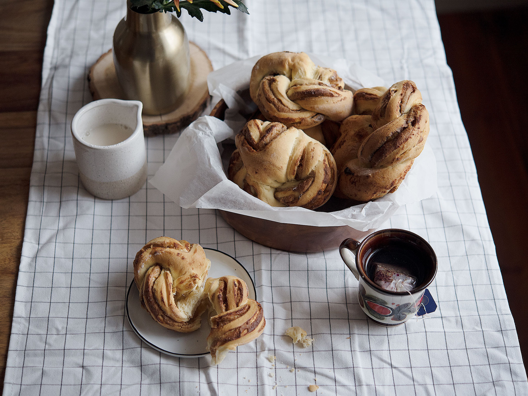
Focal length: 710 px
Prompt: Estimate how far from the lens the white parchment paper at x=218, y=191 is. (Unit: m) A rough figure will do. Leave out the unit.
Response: 0.74

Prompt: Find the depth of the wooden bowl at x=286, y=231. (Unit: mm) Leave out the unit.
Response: 754

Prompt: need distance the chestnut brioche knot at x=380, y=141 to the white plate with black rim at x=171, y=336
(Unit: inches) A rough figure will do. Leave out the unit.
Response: 11

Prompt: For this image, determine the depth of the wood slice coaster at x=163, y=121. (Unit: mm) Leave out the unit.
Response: 881

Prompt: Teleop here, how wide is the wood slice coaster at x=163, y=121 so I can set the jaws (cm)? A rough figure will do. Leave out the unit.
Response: 16

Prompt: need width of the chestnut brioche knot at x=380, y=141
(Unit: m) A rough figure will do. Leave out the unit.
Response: 0.08

